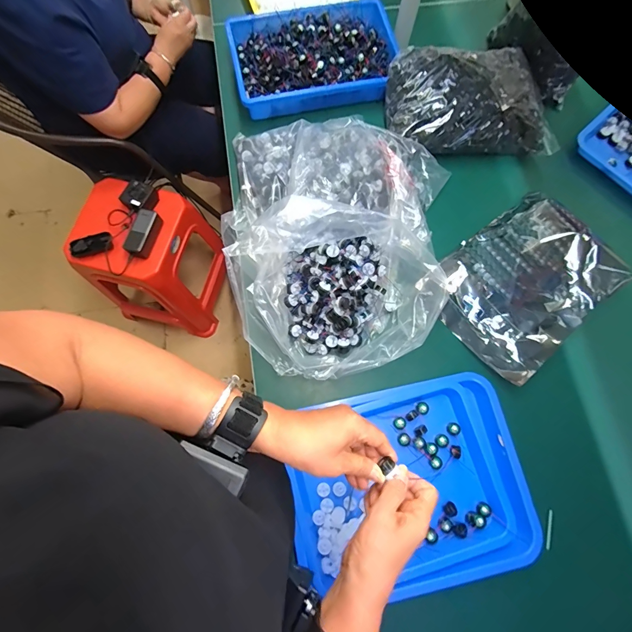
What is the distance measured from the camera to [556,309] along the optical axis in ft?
2.055

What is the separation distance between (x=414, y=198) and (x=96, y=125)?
2.796 feet

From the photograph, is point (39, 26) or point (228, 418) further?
point (39, 26)

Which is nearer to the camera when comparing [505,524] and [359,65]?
[505,524]

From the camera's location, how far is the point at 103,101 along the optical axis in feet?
2.873

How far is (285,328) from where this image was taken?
586 mm

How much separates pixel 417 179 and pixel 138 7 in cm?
105.8

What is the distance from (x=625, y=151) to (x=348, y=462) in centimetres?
94.4

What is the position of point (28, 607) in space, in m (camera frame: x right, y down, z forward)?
(-0.119, 0.121, 0.138)

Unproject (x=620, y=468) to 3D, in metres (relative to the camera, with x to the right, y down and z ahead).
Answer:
(0.619, 0.309, 0.678)

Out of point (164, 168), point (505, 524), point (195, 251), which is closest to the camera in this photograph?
point (505, 524)

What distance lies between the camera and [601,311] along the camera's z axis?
2.535ft

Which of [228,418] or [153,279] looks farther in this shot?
[153,279]

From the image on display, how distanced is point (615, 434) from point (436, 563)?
1.644 ft

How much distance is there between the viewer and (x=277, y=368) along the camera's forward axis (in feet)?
1.896

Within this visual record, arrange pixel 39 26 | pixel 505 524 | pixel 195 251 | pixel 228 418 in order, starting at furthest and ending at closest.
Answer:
pixel 195 251
pixel 39 26
pixel 505 524
pixel 228 418

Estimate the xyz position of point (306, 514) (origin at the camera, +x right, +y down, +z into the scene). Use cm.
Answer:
(-1.6, 32.7, 54.8)

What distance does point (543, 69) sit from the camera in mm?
743

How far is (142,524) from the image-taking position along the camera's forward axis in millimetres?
188

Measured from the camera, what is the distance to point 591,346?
776 millimetres

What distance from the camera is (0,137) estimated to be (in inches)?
58.98

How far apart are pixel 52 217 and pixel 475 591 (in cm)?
206.8

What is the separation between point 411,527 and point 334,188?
0.545m
